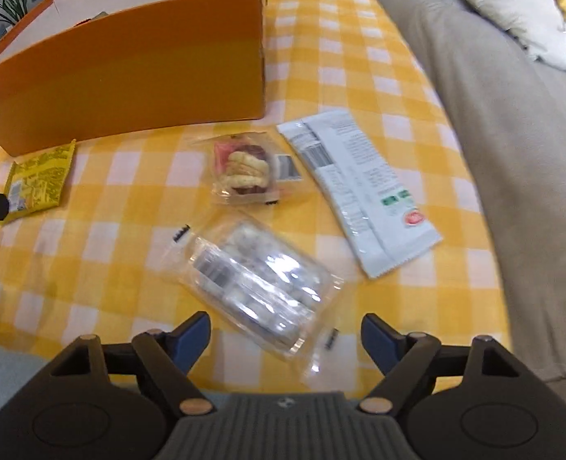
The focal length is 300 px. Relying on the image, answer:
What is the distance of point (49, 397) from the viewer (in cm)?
4.6

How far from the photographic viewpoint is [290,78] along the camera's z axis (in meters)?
0.268

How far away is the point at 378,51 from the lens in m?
0.303

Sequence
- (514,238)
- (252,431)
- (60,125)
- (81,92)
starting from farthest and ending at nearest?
(514,238), (60,125), (81,92), (252,431)

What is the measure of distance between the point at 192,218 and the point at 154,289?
54 mm

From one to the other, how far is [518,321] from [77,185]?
0.465m

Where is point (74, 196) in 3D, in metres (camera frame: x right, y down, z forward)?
(-0.172, -0.030, 0.210)

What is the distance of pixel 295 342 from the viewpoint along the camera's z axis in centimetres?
16.1

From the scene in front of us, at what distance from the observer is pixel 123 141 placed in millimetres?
234

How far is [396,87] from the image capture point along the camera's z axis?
10.66 inches

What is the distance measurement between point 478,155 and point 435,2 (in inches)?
16.91

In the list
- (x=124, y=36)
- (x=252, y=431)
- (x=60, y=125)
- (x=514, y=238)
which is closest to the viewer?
(x=252, y=431)

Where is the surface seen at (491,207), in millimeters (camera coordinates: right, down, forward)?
(269, -33, 330)

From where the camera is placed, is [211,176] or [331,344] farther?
[211,176]

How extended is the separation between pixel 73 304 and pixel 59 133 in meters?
0.163

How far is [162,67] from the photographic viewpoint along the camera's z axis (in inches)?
7.32

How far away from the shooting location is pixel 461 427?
0.142ft

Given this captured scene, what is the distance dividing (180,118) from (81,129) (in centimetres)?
9.9

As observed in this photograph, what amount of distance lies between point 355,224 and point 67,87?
24.4 cm

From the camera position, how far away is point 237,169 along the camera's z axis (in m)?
0.187

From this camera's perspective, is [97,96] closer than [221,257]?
No

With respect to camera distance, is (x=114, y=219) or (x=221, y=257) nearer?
(x=221, y=257)

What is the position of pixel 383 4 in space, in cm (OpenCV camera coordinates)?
(26.7, -61.8, 63.5)
